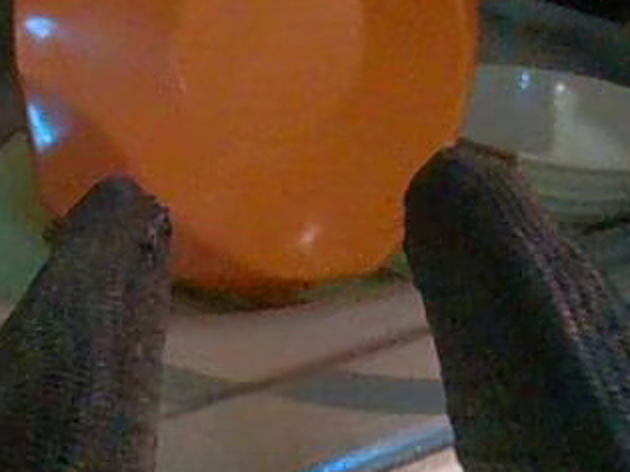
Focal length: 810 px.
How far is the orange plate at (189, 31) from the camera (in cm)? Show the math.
Real size ≈ 17.7 cm
Edge pixels: (17, 31), (475, 31)
Apparent size = 475 - 17 = 458 px
Depth = focal length * real size / apparent size = 810 * 17.7 / 458 = 31.3 cm
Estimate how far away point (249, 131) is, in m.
0.302
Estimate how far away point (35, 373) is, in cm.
6.6
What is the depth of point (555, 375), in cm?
6.6
